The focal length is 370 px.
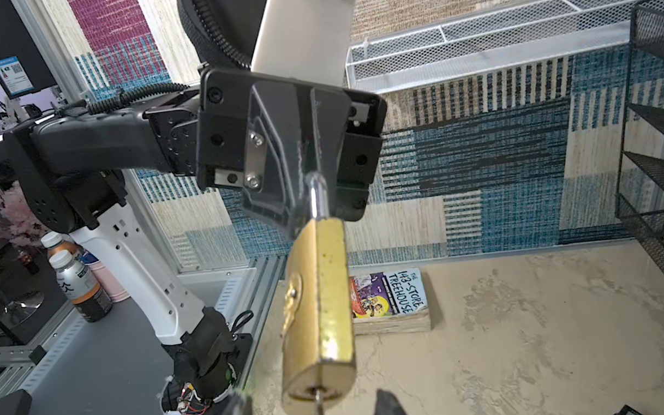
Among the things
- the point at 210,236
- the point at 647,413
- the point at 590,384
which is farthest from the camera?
the point at 210,236

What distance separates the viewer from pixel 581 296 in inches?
23.53

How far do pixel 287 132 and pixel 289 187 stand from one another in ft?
0.100

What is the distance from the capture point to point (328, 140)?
16.0cm

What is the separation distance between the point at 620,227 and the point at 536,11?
0.436 m

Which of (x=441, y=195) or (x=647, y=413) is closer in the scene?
(x=647, y=413)

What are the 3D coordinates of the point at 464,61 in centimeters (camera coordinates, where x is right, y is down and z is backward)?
(18.8, -19.6, -54.0)

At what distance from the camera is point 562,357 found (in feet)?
1.725

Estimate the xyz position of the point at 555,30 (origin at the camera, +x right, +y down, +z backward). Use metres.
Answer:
(0.295, -0.221, -0.507)

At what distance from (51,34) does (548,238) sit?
100.9 centimetres

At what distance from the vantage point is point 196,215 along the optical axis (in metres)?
0.842

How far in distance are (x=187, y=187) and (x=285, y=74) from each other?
0.690 m

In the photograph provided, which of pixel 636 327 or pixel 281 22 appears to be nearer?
pixel 281 22

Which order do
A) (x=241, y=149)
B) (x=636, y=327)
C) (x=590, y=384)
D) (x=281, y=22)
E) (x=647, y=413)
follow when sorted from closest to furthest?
(x=281, y=22) → (x=241, y=149) → (x=647, y=413) → (x=590, y=384) → (x=636, y=327)

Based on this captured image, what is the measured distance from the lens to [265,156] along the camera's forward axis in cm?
17.9

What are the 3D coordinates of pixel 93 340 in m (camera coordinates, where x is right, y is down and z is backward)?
(-0.522, 0.271, -0.776)

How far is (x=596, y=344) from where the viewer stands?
529mm

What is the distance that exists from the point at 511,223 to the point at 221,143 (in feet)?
2.275

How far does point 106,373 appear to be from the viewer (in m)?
0.693

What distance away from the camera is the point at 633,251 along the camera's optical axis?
650mm

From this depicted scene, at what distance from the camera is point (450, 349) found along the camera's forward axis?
57.5 cm

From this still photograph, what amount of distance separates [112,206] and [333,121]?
0.383 m

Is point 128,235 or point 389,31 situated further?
point 389,31
